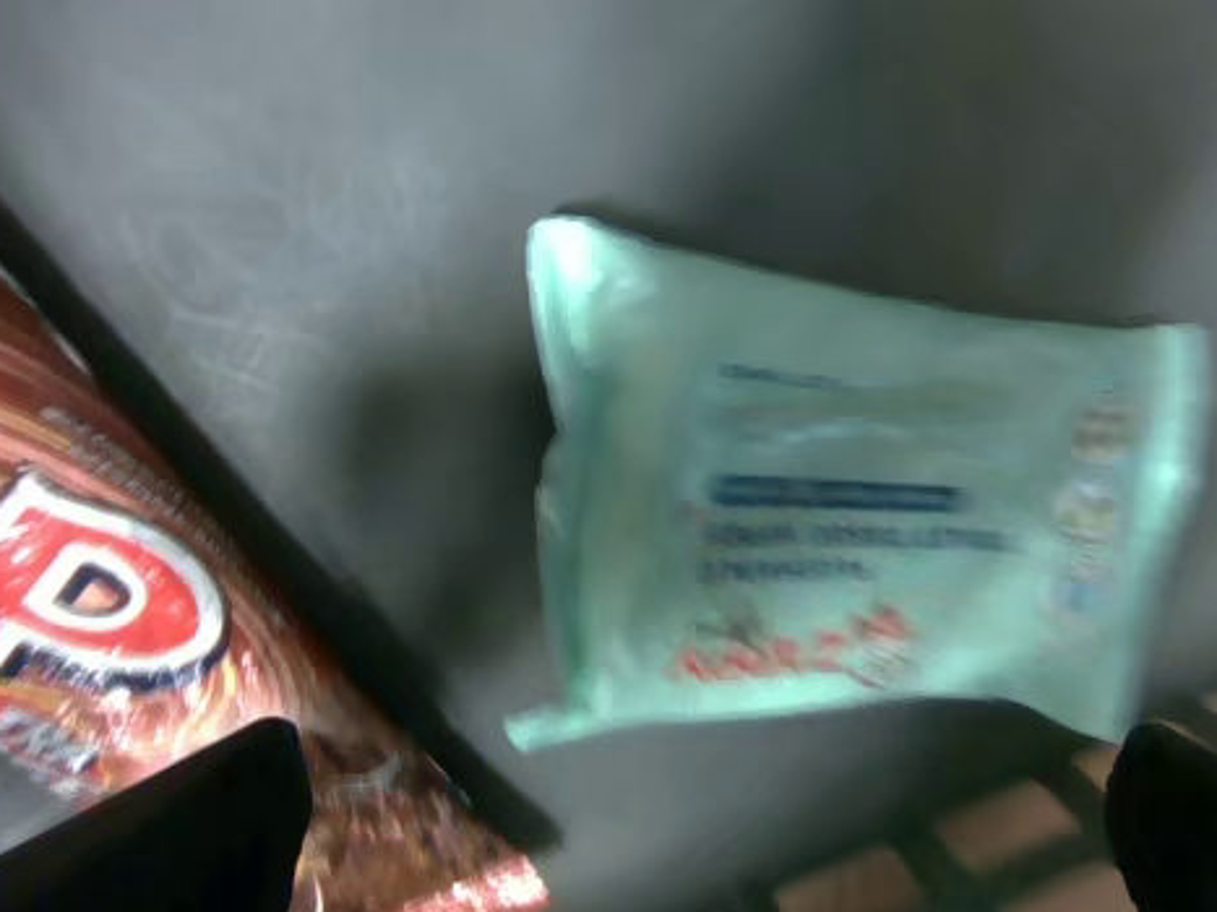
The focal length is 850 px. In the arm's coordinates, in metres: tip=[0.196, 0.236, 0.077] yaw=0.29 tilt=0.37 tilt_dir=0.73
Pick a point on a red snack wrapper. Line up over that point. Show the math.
Red snack wrapper: pixel (74, 611)
Where the gripper would land: (607, 610)
Gap right in the picture ≈ -0.071 m
Gap up in the picture ≈ 0.009 m
Picture right, in the arm's axes = (cos(yaw), sin(yaw)) = (cos(0.29), sin(0.29)) = (0.958, 0.286)
Picture up, in the arm's axes = (-sin(yaw), cos(yaw)) = (-0.286, 0.958)
Move = gap right · picture right + gap up · picture up = -0.071 · (0.958, 0.286) + 0.009 · (-0.286, 0.958) = (-0.071, -0.012) m
Goal = tip + move = (0.196, 0.236) + (-0.071, -0.012) = (0.125, 0.224) m
Distance to move = √((-0.071)² + (-0.012)²) = 0.072 m
Lined up already (within 0.02 m)? 0.072 ≥ 0.02, so no
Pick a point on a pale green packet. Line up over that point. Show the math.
Pale green packet: pixel (866, 493)
Where the gripper would land: (607, 610)
Gap right in the picture ≈ 0.045 m
Gap up in the picture ≈ 0.015 m
Picture right, in the arm's axes = (cos(yaw), sin(yaw)) = (cos(0.29), sin(0.29)) = (0.958, 0.286)
Picture up, in the arm's axes = (-sin(yaw), cos(yaw)) = (-0.286, 0.958)
Move = gap right · picture right + gap up · picture up = 0.045 · (0.958, 0.286) + 0.015 · (-0.286, 0.958) = (0.039, 0.027) m
Goal = tip + move = (0.196, 0.236) + (0.039, 0.027) = (0.235, 0.263) m
Distance to move = √(0.039² + 0.027²) = 0.047 m
Lined up already (within 0.02 m)? 0.047 ≥ 0.02, so no
